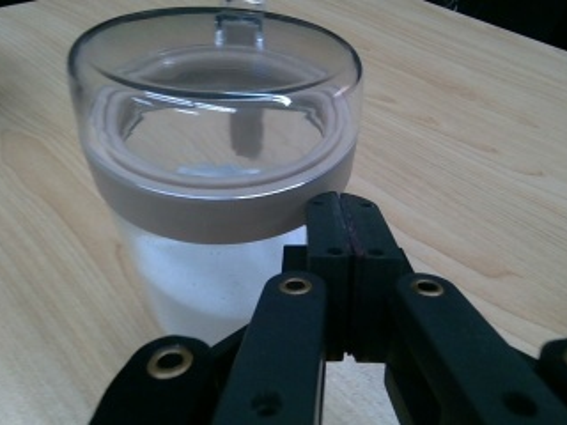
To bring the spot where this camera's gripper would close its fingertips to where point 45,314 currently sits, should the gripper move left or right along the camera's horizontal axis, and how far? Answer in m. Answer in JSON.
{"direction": "left", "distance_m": 0.115}

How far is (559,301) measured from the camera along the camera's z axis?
0.593 feet

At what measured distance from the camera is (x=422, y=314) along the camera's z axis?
0.064 metres

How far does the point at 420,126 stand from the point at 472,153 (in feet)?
0.135

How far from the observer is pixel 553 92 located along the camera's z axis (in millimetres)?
326

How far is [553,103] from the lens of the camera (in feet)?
1.027

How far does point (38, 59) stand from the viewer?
31.1cm

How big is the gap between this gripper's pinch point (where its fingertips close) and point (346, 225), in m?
0.020

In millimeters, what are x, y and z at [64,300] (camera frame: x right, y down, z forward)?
(-94, 38, 172)

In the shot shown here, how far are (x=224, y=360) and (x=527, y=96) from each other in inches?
14.08

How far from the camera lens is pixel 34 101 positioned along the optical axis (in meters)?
0.271

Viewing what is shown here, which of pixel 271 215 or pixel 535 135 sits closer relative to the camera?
pixel 271 215

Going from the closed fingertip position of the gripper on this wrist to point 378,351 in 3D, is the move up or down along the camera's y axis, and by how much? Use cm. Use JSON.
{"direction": "down", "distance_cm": 2.3}

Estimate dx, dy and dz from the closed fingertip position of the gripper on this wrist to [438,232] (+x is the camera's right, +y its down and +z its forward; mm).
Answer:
(70, 5, 96)

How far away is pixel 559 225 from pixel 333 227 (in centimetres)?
19.6

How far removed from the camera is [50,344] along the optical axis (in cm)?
15.8

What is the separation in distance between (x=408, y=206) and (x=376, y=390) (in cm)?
10.8

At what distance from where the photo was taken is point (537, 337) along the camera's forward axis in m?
0.168

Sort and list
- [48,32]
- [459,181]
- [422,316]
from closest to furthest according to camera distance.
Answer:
[422,316]
[459,181]
[48,32]

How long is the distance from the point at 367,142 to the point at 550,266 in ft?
0.428

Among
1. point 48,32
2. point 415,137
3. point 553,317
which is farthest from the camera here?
point 48,32

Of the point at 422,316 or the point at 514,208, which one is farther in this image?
the point at 514,208

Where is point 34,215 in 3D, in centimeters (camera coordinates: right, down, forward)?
(-12.6, 0.1, 20.3)

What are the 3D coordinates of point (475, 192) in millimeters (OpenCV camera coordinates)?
(119, -13, 231)

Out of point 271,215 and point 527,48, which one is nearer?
point 271,215

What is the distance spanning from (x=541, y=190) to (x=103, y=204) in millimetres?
262

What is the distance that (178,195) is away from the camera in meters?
0.096
